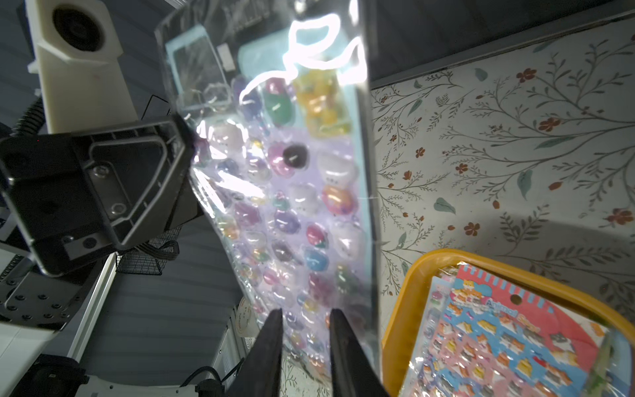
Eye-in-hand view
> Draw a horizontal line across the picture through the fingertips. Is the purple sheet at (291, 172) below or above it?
Above.
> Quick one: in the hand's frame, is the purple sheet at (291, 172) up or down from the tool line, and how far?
Up: 61 mm.
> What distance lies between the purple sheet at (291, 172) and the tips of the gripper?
61 mm.
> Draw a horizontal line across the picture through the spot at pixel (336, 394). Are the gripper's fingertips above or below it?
Above.
